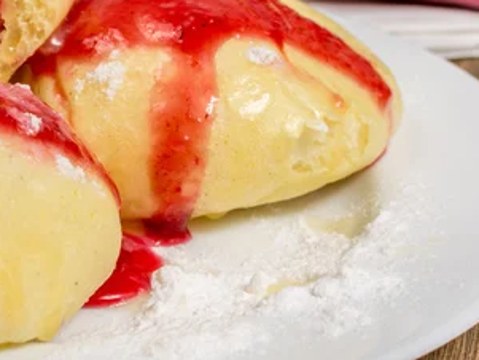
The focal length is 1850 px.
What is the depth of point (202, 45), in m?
0.474
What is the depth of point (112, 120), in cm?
47.0
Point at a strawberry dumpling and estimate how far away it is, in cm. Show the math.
Position in the image: (214, 93)
Edges: (29, 64), (395, 125)
Apparent span = sqrt((395 - 29)^2 + (125 - 64)^2) = 371 px
Actual span ≈ 9.5 cm
Distance from the camera = focal length * actual span / apparent span = 1850 * 9.5 / 371 = 47.4 cm
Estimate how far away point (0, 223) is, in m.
0.404
